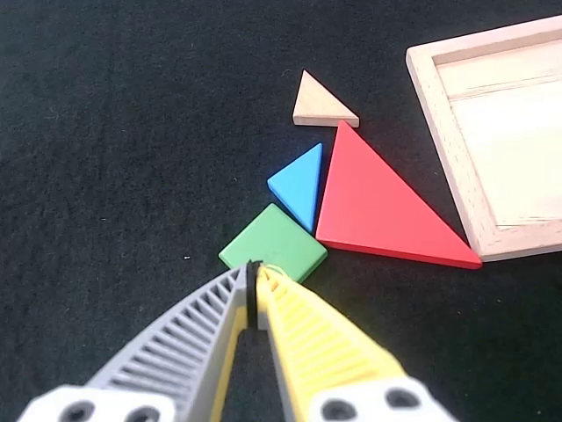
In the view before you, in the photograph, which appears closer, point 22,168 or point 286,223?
point 286,223

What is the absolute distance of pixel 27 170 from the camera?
229 millimetres

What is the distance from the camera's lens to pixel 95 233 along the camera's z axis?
20.1cm

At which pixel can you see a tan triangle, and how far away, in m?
(320, 103), 0.201 m

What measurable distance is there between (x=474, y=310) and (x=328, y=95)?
12.0cm

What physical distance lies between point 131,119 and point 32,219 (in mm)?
76

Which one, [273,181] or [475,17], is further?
[475,17]

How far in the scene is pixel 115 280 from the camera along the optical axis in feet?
0.62

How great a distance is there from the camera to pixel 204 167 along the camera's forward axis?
20.5 centimetres

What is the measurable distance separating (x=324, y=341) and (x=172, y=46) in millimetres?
217

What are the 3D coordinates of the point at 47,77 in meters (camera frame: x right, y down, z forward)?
(-0.152, -0.087, 0.260)

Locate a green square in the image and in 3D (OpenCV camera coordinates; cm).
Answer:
(273,247), at (-0.3, 1.5, 16.9)

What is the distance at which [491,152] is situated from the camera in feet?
0.57

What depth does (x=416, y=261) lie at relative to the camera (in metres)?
0.16

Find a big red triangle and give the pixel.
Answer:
(382,207)

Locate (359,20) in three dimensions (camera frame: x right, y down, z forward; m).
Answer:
(0.045, -0.108, 0.227)

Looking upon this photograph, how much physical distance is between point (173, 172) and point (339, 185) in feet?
0.29

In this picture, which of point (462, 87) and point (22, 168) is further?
point (22, 168)

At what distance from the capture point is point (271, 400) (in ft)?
0.50

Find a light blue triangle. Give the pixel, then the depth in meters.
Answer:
(299, 184), 0.180 meters

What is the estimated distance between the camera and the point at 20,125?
0.25 m
